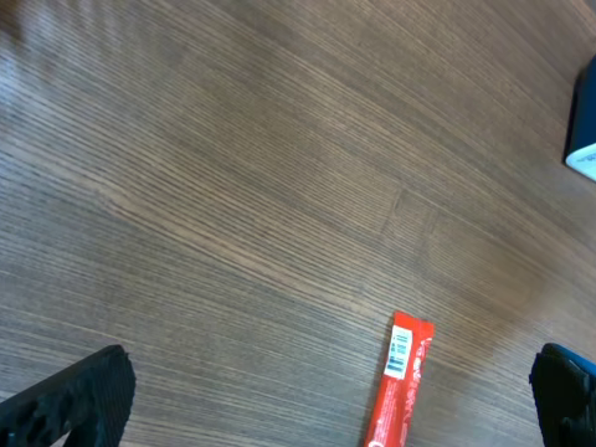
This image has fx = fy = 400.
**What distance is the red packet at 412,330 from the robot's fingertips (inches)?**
Around 7.9 in to the red packet at 412,330.

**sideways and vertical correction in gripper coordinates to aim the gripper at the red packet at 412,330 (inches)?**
It's 2.2 in to the right and 4.7 in down.

